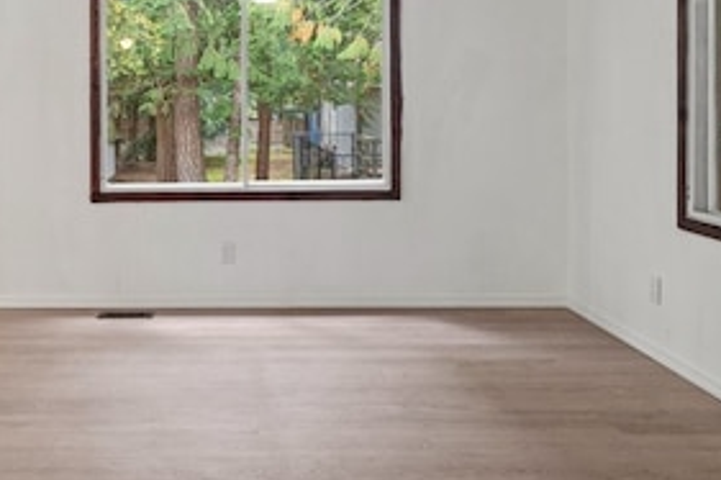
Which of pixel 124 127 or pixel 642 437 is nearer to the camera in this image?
pixel 642 437

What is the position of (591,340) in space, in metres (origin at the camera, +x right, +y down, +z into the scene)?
(1.14, 0.49, 5.23)

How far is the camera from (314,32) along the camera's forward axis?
19.0ft

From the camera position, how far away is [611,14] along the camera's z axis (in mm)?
5301

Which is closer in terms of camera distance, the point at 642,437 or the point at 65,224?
the point at 642,437

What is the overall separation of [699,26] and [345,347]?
219 cm

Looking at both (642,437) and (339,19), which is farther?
(339,19)

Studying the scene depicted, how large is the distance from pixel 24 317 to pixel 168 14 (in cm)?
194

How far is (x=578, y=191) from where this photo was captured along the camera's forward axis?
5877mm

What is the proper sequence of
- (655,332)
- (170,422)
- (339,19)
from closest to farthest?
(170,422) < (655,332) < (339,19)

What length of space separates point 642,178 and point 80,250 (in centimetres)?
311

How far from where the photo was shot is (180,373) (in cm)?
438

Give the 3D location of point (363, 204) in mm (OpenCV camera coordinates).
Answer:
(5, -218, 5861)

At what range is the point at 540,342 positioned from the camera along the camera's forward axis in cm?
516

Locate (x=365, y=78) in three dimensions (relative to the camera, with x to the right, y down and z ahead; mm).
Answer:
(25, -962, 5831)

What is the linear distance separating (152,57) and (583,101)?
8.20 feet

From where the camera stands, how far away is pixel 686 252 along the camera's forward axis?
4626 millimetres

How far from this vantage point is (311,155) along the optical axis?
5.87 meters

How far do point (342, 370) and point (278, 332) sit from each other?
2.60ft

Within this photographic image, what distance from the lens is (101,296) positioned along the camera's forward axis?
5732mm

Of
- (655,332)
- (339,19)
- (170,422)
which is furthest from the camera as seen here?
(339,19)

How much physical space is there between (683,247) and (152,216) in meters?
2.87

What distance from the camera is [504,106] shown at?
589 centimetres
